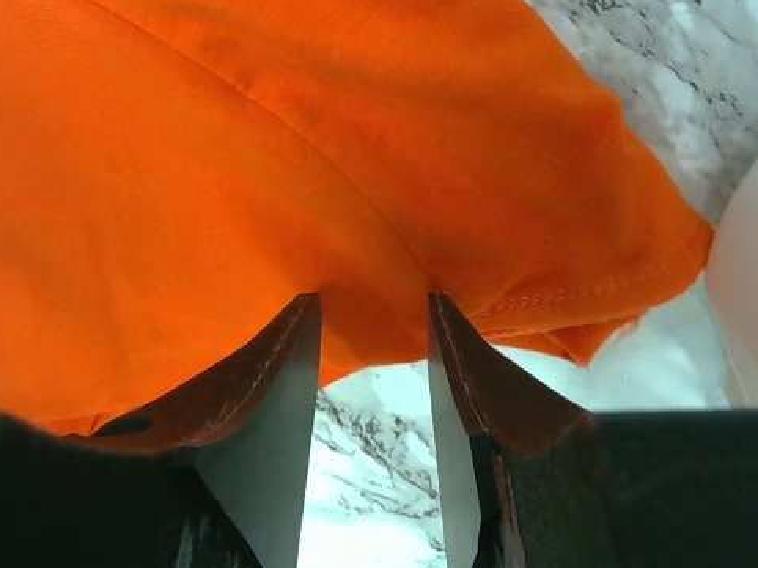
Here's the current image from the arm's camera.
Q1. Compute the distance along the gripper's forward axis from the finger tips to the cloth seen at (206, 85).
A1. Along the gripper's pointing direction, the cloth seen at (206, 85) lies ahead of the fingertips by 34 millimetres.

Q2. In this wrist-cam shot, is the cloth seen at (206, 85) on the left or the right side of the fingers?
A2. Relative to my fingers, the cloth seen at (206, 85) is on my left.

